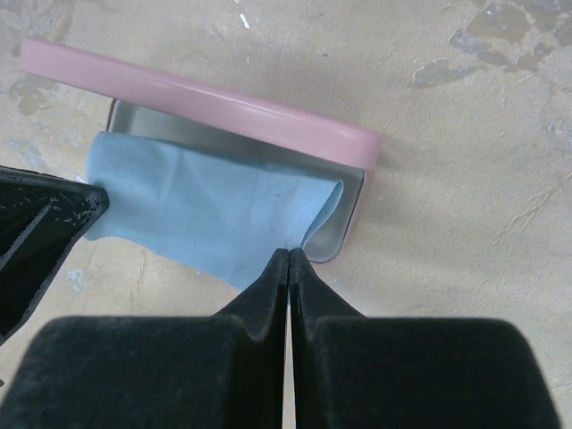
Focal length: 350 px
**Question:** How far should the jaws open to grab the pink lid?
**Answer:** 14 mm

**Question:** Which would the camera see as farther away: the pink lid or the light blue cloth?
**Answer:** The light blue cloth

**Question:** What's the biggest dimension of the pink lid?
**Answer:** 155 mm

